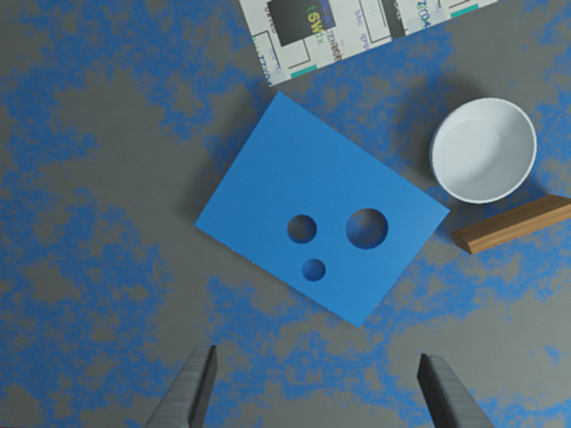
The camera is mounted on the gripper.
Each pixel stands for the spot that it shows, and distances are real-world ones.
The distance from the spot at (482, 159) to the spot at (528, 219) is 0.07 m.
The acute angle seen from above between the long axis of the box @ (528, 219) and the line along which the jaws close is 24 deg.
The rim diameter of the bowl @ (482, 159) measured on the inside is 0.09 m.
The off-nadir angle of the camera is 12 deg.
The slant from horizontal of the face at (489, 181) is 38 deg.
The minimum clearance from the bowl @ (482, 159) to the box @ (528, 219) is 0.03 m.
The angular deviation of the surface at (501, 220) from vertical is 0 deg.
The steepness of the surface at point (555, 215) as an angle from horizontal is 1 deg.
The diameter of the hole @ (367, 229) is 0.04 m.
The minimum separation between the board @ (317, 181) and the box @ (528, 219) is 0.02 m.
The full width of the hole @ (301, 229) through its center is 0.03 m.
